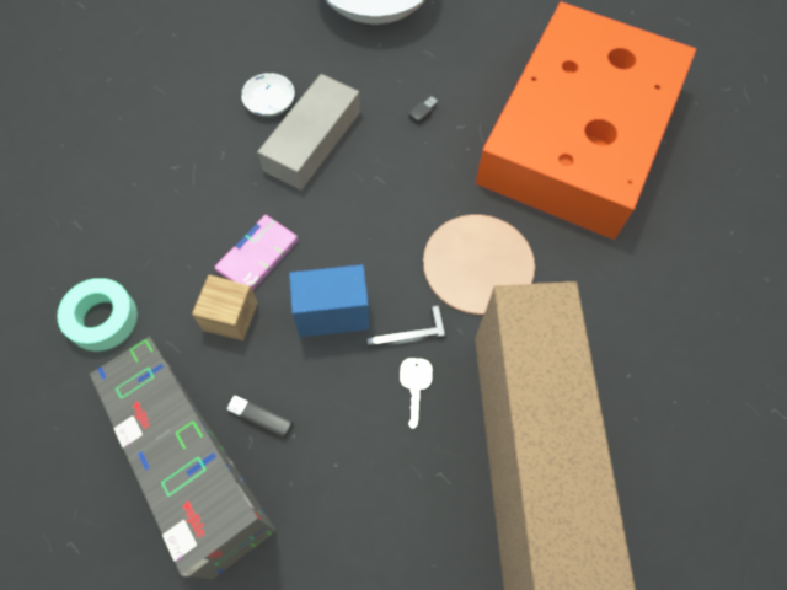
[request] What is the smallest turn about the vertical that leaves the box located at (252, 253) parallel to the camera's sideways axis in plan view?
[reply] 54°
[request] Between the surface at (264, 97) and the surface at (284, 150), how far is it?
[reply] 9.3 cm
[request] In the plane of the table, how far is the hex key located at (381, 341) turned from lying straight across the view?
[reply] 10°
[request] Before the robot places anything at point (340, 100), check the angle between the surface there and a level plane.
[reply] 0°
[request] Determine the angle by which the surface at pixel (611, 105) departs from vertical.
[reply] 90°
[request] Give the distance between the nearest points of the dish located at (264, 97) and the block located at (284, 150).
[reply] 1.6 cm
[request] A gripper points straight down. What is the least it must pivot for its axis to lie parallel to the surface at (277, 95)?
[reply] 90°
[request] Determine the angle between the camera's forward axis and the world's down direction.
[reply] 25°
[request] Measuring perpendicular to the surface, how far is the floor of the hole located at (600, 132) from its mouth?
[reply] 2.4 cm
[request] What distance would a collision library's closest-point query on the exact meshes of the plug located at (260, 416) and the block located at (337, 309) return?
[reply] 6.6 cm
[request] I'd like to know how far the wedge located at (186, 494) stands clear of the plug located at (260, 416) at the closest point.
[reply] 1.9 cm
